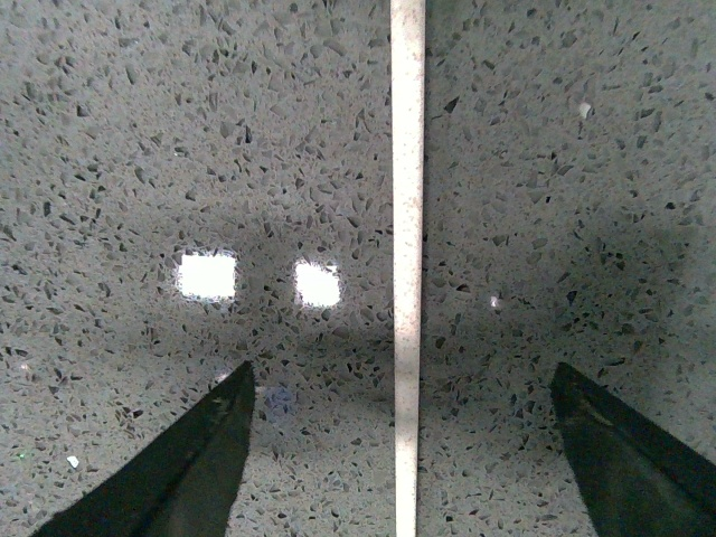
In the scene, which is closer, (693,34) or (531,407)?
(693,34)

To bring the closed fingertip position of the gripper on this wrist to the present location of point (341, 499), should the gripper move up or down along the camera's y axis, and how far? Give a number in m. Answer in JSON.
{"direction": "down", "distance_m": 0.039}

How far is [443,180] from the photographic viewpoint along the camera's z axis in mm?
99

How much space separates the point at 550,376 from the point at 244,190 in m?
0.086

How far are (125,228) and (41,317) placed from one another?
0.110 feet

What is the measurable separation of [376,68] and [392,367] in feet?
0.226

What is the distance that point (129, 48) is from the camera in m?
0.096

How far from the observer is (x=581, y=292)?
0.104m

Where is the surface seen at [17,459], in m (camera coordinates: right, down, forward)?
(-0.095, 0.051, 0.123)

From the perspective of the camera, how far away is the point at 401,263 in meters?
0.103

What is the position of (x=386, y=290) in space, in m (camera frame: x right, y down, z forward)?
(0.007, 0.004, 0.106)

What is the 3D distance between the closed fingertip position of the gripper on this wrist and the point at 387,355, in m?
0.010

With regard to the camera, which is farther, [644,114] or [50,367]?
[50,367]

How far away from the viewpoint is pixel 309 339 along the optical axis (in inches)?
4.33

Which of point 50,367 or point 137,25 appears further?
point 50,367

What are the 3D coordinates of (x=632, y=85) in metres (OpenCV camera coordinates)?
(0.058, -0.040, 0.093)

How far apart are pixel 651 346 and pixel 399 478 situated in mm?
71

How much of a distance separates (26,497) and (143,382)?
5.3 centimetres

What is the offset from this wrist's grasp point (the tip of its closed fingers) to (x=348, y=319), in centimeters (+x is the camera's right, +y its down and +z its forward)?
(-1.0, -1.1, 0.8)

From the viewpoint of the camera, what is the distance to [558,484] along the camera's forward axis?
4.62 inches

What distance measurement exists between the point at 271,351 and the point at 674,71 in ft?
0.358

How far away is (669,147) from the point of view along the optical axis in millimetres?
96

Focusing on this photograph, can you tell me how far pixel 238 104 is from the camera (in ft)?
0.319

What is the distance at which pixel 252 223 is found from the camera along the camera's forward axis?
0.104 meters

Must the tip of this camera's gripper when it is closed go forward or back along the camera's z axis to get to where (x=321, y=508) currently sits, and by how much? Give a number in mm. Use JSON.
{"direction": "forward", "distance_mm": 22}
